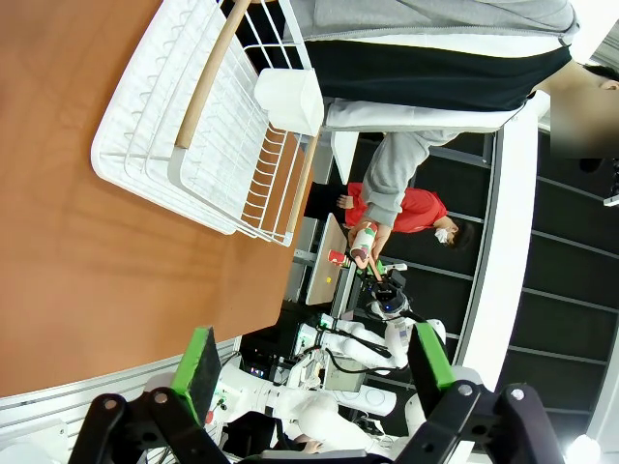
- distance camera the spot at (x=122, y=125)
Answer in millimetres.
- approx. 361 mm
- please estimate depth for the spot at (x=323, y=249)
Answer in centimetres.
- approx. 198.9 cm
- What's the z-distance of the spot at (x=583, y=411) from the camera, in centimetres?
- approx. 289.4 cm
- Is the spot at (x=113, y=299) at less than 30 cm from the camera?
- no
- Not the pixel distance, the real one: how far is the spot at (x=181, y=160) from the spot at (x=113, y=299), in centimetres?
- approx. 24.0 cm
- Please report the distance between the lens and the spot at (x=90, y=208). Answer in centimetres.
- approx. 34.3 cm
